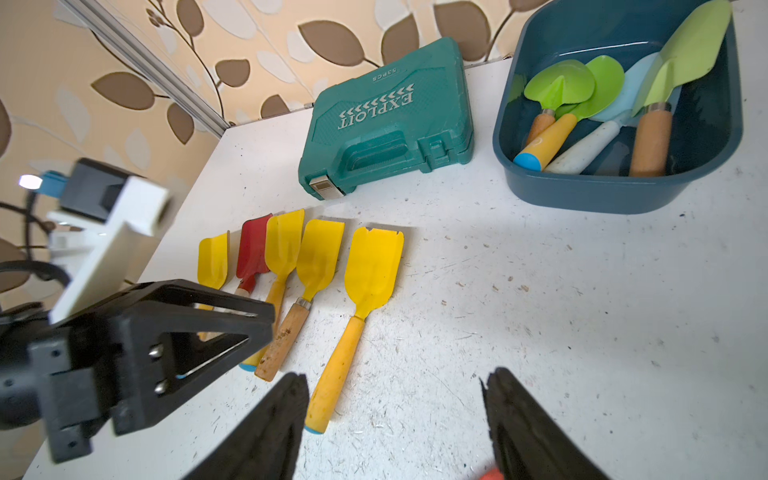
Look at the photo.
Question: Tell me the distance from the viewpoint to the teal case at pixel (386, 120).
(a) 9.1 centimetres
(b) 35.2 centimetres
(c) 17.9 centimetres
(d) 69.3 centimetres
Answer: (b) 35.2 centimetres

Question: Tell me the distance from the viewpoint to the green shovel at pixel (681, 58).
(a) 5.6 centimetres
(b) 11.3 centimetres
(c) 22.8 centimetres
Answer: (c) 22.8 centimetres

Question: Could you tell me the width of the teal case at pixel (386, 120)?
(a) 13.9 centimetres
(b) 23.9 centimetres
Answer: (b) 23.9 centimetres

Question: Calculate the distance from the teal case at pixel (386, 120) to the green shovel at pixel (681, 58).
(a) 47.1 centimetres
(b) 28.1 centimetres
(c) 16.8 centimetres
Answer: (b) 28.1 centimetres

